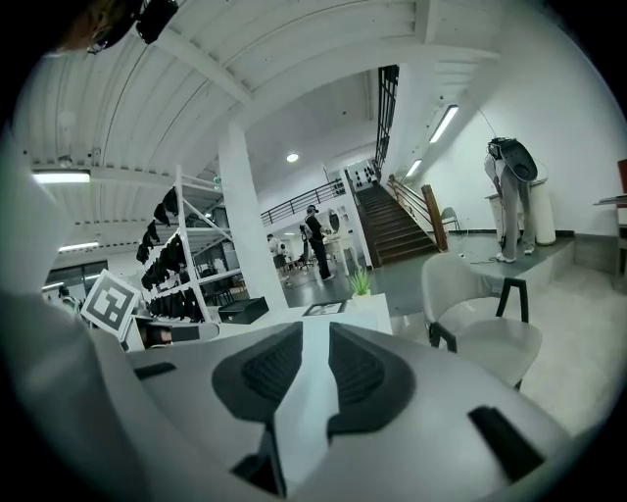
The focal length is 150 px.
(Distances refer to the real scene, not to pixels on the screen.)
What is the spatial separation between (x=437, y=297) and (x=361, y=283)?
443mm

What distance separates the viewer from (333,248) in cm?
320.8

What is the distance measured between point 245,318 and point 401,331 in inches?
42.19

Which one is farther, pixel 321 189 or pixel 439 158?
pixel 321 189

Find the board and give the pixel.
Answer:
[338, 319]

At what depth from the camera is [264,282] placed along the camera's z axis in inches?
52.89

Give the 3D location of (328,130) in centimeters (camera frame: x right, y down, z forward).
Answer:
(53.3, -561.0, 576.2)

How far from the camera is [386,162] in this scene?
13.596 ft

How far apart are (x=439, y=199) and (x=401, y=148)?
1.898m

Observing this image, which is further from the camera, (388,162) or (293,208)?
(293,208)

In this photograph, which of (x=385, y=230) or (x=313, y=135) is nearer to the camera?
(x=385, y=230)

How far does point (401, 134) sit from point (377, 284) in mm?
3255

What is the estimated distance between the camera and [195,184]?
1101 millimetres

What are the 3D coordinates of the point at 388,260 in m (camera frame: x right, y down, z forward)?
(1.491, 0.190, 2.917)

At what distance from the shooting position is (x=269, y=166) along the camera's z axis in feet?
21.735

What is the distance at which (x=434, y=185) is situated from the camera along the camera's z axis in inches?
138.70

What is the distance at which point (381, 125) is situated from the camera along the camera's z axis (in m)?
3.446

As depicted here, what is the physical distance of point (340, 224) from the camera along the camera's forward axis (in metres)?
3.468
